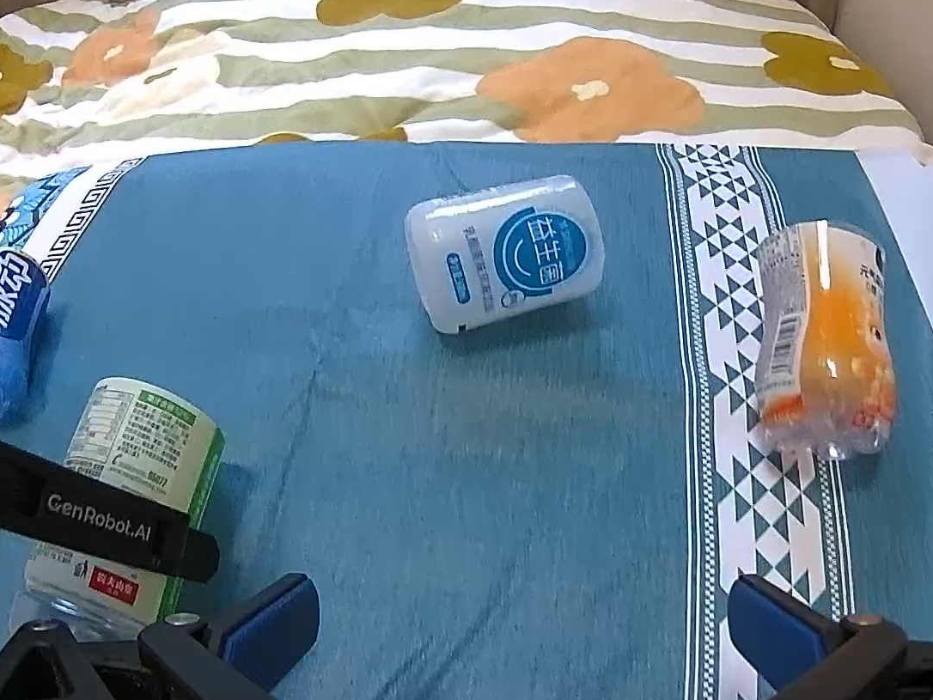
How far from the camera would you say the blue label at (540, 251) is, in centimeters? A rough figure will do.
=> 26 centimeters
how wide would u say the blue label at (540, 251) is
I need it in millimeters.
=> 39 millimeters
